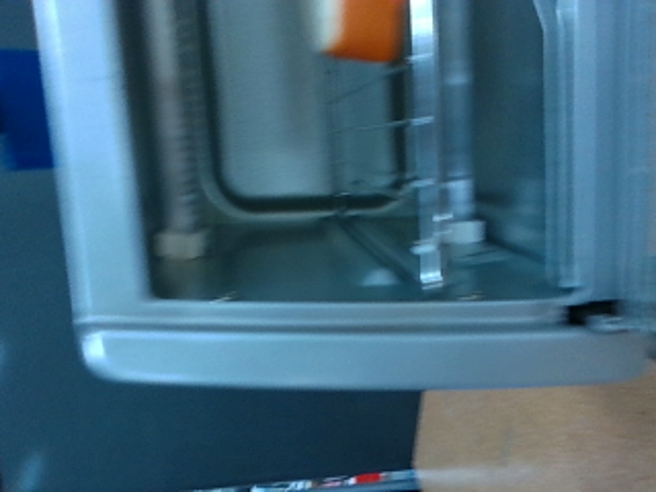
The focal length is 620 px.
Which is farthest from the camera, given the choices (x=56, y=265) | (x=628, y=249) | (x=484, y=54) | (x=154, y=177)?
(x=56, y=265)

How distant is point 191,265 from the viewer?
0.832 ft

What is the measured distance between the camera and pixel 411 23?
0.642 ft

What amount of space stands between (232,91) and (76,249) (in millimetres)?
217

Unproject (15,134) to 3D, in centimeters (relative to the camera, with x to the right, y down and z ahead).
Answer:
(-13.4, -4.6, 26.2)

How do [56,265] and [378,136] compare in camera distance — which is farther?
[56,265]

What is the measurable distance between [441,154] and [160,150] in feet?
0.40

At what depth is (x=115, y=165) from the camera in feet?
0.63

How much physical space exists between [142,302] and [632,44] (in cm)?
16.6

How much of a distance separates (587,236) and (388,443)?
0.63 metres

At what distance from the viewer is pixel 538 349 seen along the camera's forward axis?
190 mm

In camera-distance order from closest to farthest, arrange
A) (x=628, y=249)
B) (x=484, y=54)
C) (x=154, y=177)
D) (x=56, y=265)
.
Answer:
(x=628, y=249) < (x=154, y=177) < (x=484, y=54) < (x=56, y=265)

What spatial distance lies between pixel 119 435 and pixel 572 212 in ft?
2.08

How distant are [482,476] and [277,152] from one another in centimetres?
34.6

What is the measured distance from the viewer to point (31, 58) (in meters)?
0.26

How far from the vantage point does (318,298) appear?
201 mm

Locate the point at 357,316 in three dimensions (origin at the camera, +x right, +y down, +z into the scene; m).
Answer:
(0.006, 0.022, 0.192)

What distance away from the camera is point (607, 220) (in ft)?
0.63

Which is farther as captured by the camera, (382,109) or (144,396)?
(144,396)

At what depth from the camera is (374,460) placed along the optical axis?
784 mm

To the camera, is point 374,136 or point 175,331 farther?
point 374,136

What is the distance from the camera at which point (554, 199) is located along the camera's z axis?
20.4cm

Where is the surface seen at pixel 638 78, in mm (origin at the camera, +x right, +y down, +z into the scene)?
(86, -48, 181)
